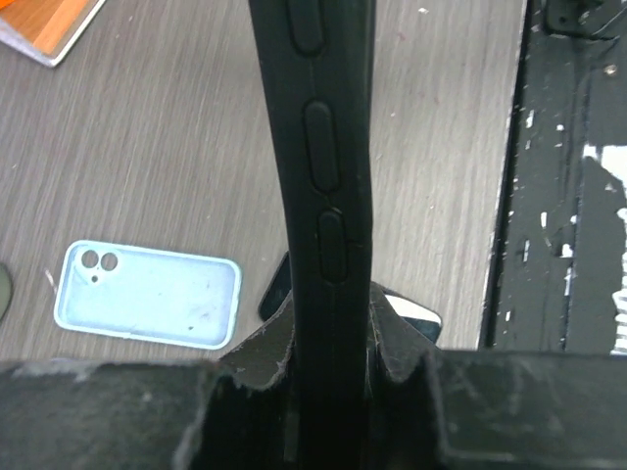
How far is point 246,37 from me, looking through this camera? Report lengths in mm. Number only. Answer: 409
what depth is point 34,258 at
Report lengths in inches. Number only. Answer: 15.4
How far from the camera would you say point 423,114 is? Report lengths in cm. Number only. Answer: 38.4
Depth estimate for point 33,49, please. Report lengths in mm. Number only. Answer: 401
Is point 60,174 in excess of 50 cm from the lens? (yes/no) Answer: no
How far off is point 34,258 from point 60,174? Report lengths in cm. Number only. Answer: 7.7
